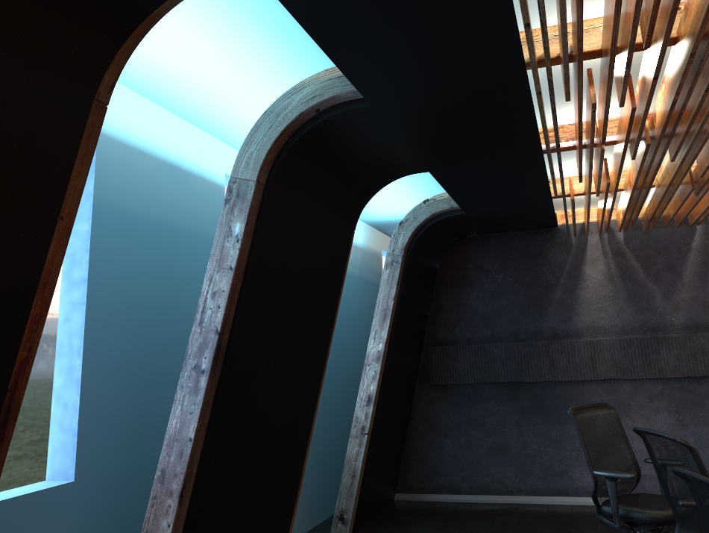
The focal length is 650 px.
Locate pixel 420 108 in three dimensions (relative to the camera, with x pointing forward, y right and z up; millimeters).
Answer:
(3704, 385, 910)

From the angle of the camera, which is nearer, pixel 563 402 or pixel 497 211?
pixel 497 211

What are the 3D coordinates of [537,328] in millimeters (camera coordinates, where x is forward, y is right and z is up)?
(7879, 2165, -722)

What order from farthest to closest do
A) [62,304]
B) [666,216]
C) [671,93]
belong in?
[666,216], [62,304], [671,93]

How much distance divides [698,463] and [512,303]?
4762 mm

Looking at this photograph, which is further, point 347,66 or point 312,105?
point 312,105

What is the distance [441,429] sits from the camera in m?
8.13

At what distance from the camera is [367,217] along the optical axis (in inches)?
366

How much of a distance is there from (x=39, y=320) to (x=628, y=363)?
262 inches

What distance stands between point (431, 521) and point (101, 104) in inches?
233

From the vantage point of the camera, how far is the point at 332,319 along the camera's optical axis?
516 cm

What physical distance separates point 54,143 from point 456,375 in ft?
21.4

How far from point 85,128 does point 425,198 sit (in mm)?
6161

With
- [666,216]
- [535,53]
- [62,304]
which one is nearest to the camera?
[535,53]

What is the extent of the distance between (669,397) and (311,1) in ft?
21.5

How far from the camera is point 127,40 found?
2.43 meters

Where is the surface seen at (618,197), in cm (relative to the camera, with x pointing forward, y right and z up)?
(869, 353, 92)

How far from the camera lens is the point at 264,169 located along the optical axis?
12.2 feet

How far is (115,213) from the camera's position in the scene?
14.2 ft

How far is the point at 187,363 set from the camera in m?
3.68

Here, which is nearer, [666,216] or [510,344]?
[666,216]

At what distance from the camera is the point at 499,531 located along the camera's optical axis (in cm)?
663

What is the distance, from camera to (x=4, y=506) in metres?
3.45
